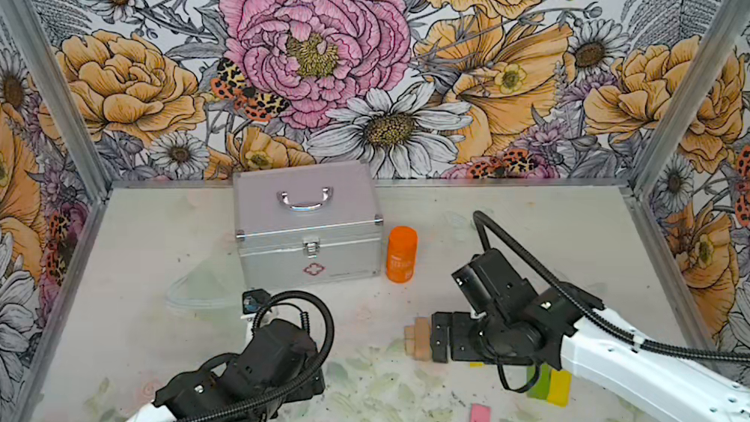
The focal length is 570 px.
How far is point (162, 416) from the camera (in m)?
0.533
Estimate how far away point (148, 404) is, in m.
0.541
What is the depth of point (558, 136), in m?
1.193
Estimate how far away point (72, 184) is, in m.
1.170
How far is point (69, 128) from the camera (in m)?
1.126
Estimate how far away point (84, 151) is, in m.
1.176
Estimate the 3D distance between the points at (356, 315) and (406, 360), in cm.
13.4
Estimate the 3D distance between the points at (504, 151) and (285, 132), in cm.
46.8
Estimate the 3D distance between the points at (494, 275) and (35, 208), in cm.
83.9
